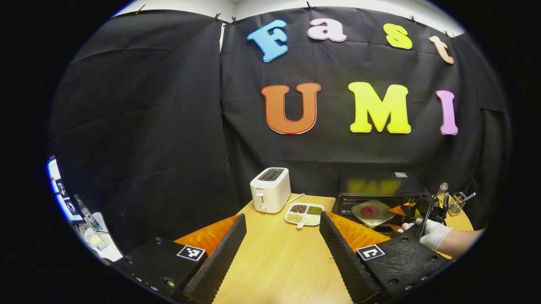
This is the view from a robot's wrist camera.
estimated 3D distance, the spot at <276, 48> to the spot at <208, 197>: 1043 millimeters.
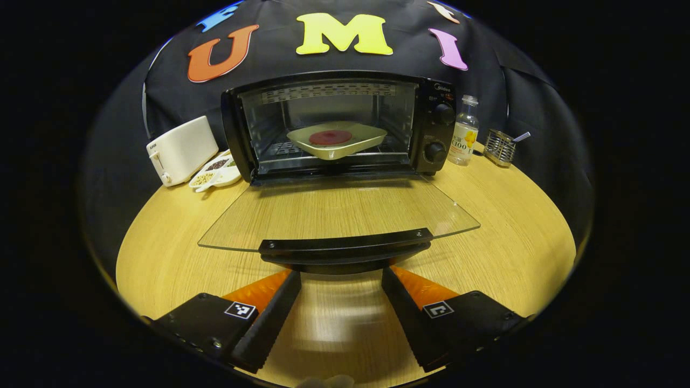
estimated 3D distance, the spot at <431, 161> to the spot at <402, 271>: 190 millimeters.
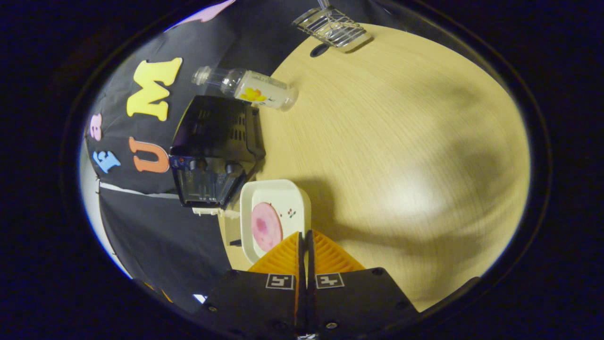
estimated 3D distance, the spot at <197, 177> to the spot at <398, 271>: 413 millimeters.
